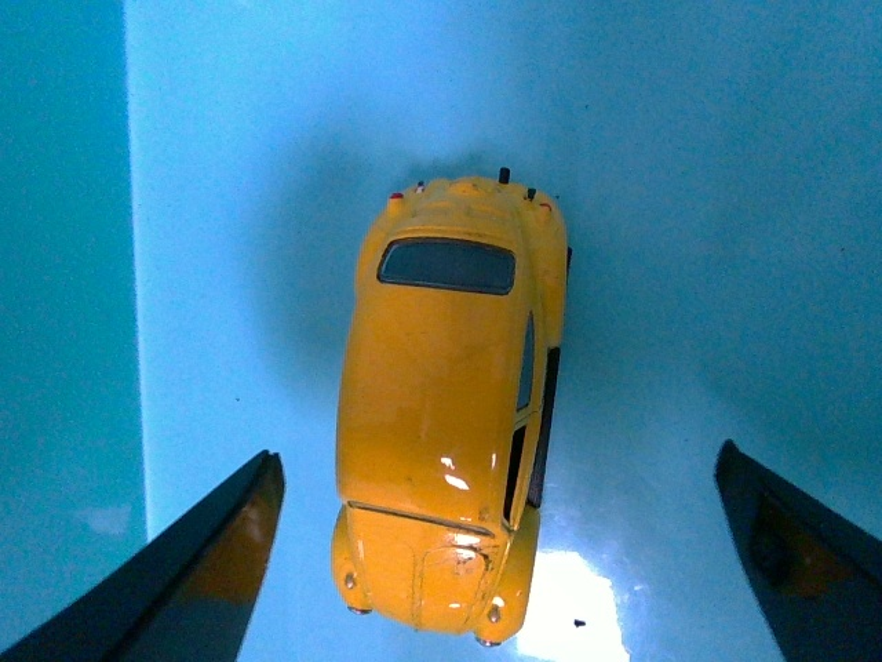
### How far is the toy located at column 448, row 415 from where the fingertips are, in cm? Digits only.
1.4

